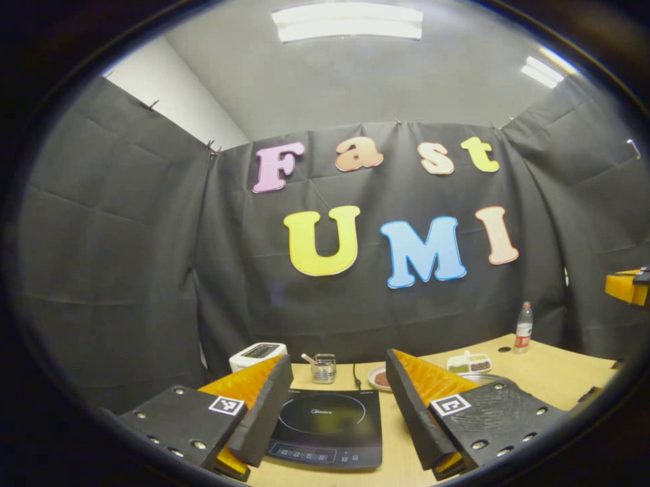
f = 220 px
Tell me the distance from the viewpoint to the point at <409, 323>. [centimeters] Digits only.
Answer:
83.7
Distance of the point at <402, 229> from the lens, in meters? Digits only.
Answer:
0.932
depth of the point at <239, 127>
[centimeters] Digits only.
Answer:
219.3
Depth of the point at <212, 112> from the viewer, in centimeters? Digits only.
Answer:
165.6
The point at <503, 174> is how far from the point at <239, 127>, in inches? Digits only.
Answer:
108.5
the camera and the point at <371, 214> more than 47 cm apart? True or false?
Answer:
True.
